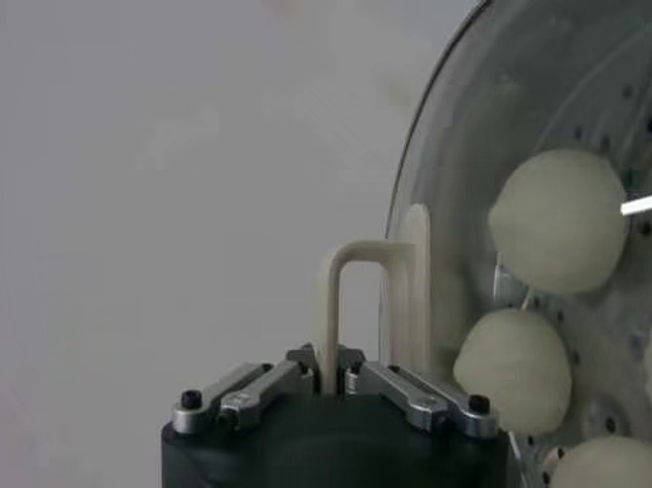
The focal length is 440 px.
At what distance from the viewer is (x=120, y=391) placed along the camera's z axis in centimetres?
47.9

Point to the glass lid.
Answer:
(410,280)

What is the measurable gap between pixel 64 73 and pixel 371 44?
400 millimetres

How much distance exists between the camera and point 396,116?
1.843 feet

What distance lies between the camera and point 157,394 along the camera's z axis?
47.8cm

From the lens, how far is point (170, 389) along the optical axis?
481 mm

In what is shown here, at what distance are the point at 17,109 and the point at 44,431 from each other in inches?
15.43

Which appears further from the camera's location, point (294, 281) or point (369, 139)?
point (369, 139)

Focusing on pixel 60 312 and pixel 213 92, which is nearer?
pixel 60 312

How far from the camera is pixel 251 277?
20.00 inches

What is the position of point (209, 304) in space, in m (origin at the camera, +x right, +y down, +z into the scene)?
(-0.136, 0.070, 0.501)

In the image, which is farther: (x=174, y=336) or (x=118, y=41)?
(x=118, y=41)

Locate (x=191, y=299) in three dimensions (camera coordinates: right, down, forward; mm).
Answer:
(-157, 64, 503)

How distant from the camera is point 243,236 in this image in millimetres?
518

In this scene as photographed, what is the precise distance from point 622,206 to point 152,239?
1.511 feet

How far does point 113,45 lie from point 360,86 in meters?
0.327

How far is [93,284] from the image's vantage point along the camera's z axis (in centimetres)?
50.0

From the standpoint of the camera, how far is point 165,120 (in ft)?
1.777
